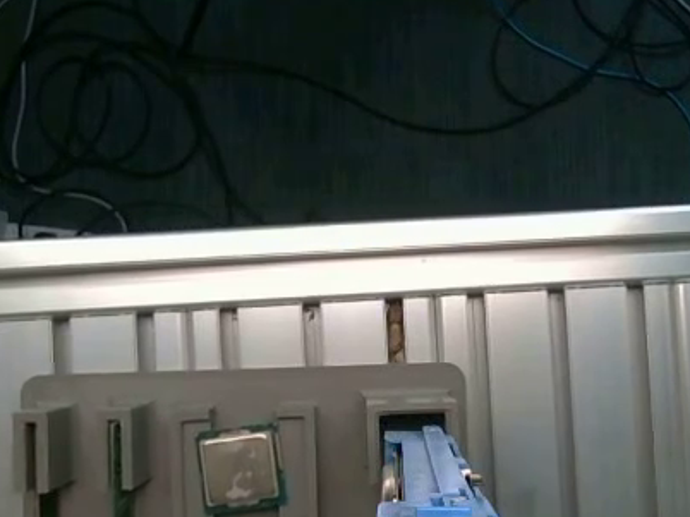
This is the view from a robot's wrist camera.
is the processor chip over 0.02 meters wide
Return a boolean.
Answer:
true
Could you estimate how far the processor chip is from the camera?
Answer:
approx. 0.304 meters
